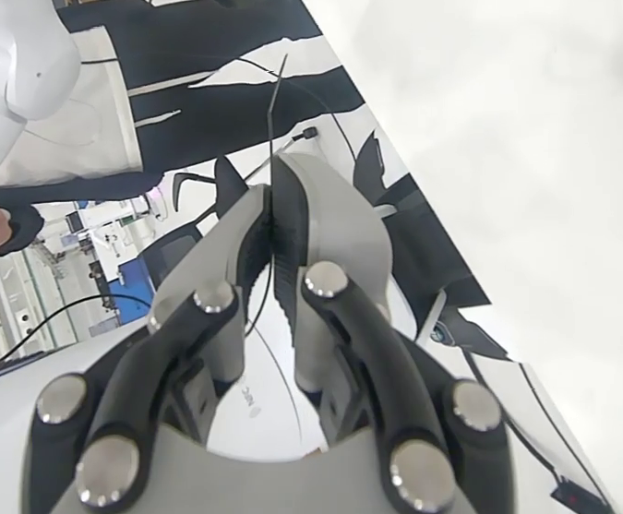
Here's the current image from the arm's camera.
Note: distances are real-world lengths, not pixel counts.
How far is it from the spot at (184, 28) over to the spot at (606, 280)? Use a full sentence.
In the real scene, the spot at (184, 28) and the spot at (606, 280) are separated by 31.1 in, point to point.
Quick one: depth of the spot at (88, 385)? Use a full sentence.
By my estimate, the spot at (88, 385) is 2.9 in from the camera.
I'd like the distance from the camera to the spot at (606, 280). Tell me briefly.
The depth of the spot at (606, 280) is 13.8 in.
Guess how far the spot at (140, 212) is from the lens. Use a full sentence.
The camera is separated from the spot at (140, 212) by 158.6 in.
